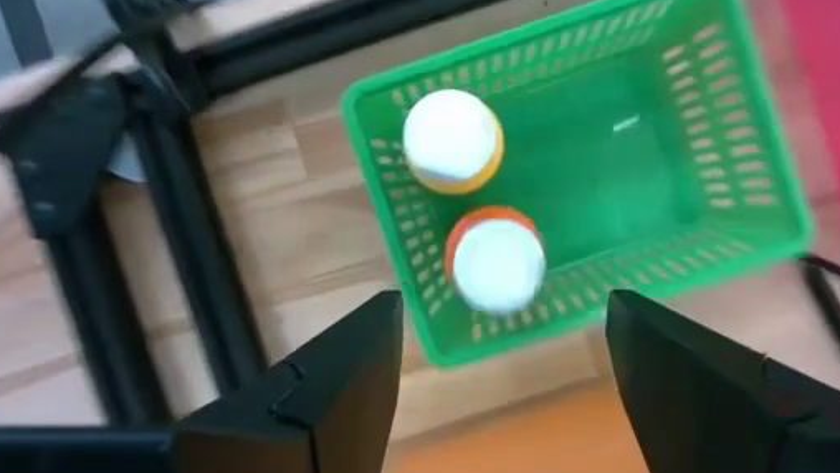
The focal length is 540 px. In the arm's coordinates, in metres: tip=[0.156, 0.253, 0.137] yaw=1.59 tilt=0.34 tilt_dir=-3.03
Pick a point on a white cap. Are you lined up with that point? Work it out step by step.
White cap: pixel (500, 258)
Spot straight below the gripper: (500, 282)
Offset right in the picture ~ 0.000 m
Offset up in the picture ~ 0.007 m
Picture right, in the arm's axes = (cos(yaw), sin(yaw)) = (cos(1.59), sin(1.59)) = (-0.019, 1.000)
Picture up, in the arm's axes = (-sin(yaw), cos(yaw)) = (-1.000, -0.019)
Move = offset right * picture right + offset up * picture up = 0.000 * (-0.019, 1.000) + 0.007 * (-1.000, -0.019) = (-0.007, 0.000) m
Target = tip + move = (0.156, 0.253) + (-0.007, 0.000) = (0.149, 0.253) m
Length of the move = sqrt((-0.007)**2 + 0.000**2) = 0.007 m
Lined up (within 0.02 m)? 0.007 < 0.02, so yes
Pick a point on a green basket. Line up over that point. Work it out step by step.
Green basket: pixel (647, 176)
Spot straight below the gripper: (500, 282)
Offset right in the picture ~ 0.073 m
Offset up in the picture ~ 0.038 m
Picture right, in the arm's axes = (cos(yaw), sin(yaw)) = (cos(1.59), sin(1.59)) = (-0.019, 1.000)
Picture up, in the arm's axes = (-sin(yaw), cos(yaw)) = (-1.000, -0.019)
Move = offset right * picture right + offset up * picture up = 0.073 * (-0.019, 1.000) + 0.038 * (-1.000, -0.019) = (-0.039, 0.072) m
Target = tip + move = (0.156, 0.253) + (-0.039, 0.072) = (0.117, 0.325) m
Length of the move = sqrt((-0.039)**2 + 0.072**2) = 0.082 m
Lined up to begin with (within 0.02 m)? 0.082 >= 0.02, so no
